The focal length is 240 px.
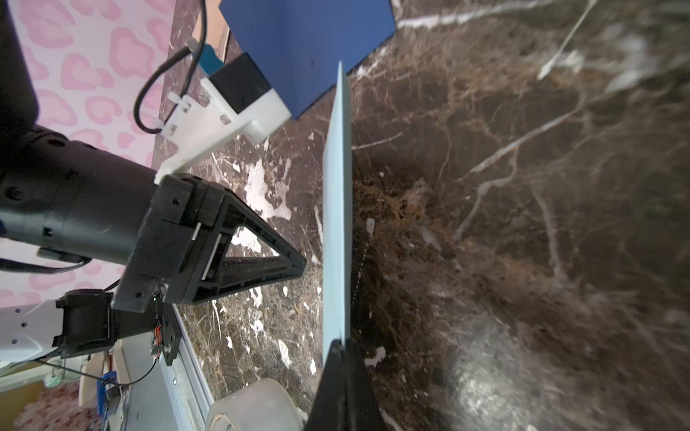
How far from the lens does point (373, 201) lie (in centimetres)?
16.8

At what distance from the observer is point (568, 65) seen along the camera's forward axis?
4.14 inches

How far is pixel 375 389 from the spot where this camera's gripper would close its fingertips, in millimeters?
89

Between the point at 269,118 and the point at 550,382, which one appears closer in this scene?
the point at 550,382

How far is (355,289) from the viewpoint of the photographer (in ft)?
0.571

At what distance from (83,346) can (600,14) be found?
628 millimetres

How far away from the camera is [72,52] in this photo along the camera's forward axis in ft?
1.542

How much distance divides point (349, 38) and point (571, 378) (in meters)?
0.228

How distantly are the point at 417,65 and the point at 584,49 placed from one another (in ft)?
0.253

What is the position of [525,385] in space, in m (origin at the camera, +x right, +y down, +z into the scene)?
(0.084, 0.072, 0.110)

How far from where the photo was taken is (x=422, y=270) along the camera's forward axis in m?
0.144

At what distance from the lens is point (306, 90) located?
216 mm

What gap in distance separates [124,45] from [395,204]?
694 millimetres

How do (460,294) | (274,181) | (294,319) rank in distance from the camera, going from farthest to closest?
(274,181), (294,319), (460,294)

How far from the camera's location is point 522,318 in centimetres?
11.2

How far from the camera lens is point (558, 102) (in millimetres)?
107

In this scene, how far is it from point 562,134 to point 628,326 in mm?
75

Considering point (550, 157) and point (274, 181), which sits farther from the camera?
point (274, 181)

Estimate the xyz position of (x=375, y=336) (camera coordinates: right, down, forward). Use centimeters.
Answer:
(2.3, 7.6, 16.2)

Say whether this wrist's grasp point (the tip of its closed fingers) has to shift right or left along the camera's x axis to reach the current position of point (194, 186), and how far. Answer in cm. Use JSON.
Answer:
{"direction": "left", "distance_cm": 7.2}

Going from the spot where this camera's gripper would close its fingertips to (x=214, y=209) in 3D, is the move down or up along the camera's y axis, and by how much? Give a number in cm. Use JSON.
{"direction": "up", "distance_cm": 5.4}

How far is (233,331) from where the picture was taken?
29.1 cm

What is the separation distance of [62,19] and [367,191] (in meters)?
0.686

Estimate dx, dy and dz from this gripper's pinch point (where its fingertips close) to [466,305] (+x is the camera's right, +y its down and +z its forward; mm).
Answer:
(65, -6, 32)

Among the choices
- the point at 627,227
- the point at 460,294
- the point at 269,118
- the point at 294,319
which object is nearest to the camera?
the point at 627,227

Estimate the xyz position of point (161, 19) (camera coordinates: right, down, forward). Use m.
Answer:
(-0.399, -0.405, 0.530)
